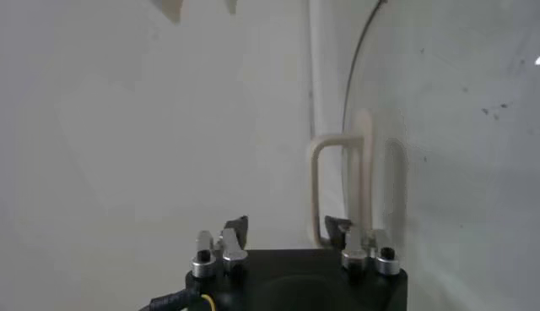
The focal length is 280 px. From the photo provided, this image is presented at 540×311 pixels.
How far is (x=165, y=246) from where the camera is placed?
644 mm

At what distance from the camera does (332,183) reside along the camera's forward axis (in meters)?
0.465

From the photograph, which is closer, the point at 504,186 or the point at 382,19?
the point at 504,186

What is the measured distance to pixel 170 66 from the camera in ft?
1.928

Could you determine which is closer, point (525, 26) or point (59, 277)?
point (525, 26)

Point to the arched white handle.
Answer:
(314, 184)

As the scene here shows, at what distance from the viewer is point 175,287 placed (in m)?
0.659

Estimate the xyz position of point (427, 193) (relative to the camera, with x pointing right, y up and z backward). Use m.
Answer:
(0.115, -0.024, -0.203)

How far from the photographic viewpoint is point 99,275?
65.0 centimetres

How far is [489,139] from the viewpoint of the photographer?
0.480ft

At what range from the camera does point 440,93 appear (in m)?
0.179

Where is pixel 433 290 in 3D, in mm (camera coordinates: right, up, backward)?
(121, -97, -205)

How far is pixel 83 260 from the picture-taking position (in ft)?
2.110

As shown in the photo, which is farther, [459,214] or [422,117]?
[422,117]

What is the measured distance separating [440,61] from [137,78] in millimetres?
579

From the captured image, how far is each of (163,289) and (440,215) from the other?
65.6 centimetres

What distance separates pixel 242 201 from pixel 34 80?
51.1 cm

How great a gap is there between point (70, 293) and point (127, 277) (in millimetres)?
142
